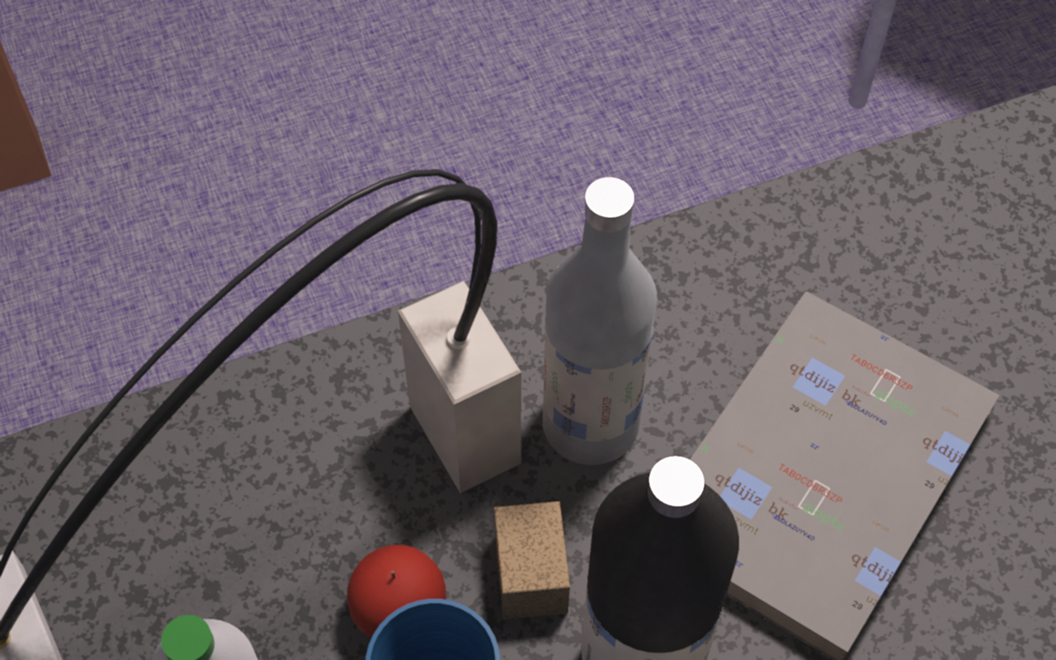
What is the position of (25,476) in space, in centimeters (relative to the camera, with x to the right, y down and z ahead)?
(-38.5, 11.2, 123.1)

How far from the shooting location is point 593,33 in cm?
252.0

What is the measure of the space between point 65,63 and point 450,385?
1.59m

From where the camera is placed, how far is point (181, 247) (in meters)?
2.31

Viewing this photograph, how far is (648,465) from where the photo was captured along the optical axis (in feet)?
4.06

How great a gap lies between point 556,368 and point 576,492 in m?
0.13

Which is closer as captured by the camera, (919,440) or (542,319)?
(919,440)

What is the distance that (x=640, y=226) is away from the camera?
4.441 ft

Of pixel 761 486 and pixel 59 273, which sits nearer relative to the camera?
pixel 761 486

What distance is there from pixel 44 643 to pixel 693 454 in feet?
1.60

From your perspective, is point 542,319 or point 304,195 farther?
point 304,195

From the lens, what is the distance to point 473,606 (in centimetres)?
117.9

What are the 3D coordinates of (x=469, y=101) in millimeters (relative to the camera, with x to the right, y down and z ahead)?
(-89, -348, 2448)

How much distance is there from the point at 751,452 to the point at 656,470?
1.103ft

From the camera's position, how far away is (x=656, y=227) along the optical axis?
135.3 centimetres

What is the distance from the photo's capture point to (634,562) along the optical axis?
3.033 feet

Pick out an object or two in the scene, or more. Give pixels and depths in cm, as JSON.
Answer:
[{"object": "bottle", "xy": [598, 335], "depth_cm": 107.5}]

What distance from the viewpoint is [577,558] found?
3.933ft
